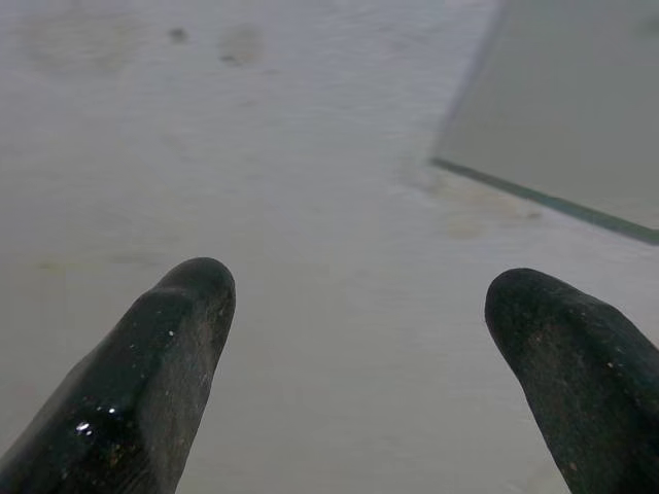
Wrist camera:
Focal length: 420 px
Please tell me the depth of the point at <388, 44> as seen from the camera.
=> Around 10.4 inches.
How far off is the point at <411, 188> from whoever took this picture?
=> Around 12.3 inches.
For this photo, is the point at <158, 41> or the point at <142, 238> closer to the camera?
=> Pretty sure it's the point at <158, 41>.
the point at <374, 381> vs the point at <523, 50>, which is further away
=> The point at <374, 381> lies farther out.
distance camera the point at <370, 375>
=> I'd say 16.3 inches.
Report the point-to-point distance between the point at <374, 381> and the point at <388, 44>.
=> Roughly 12.0 inches.
